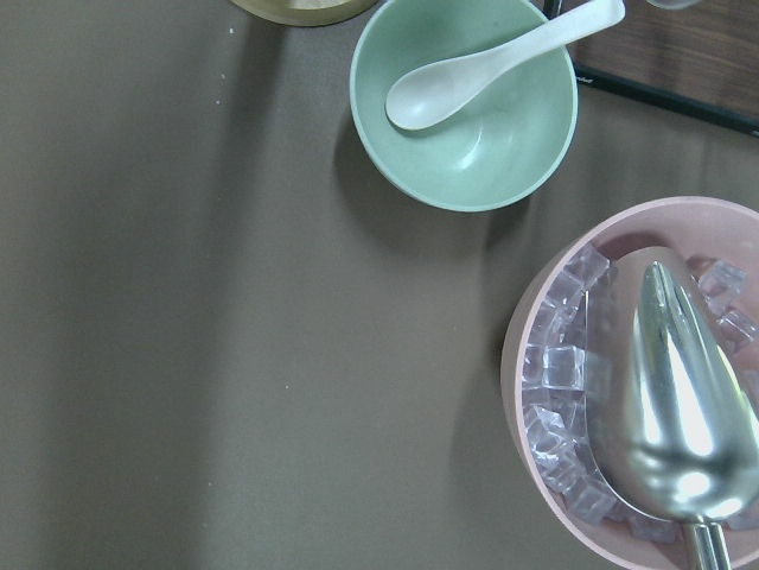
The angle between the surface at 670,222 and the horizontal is 70°.
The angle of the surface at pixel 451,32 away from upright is 29°.
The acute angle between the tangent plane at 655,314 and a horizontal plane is 34°.
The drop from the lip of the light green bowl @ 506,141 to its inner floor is 5 cm.
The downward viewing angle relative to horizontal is 82°.
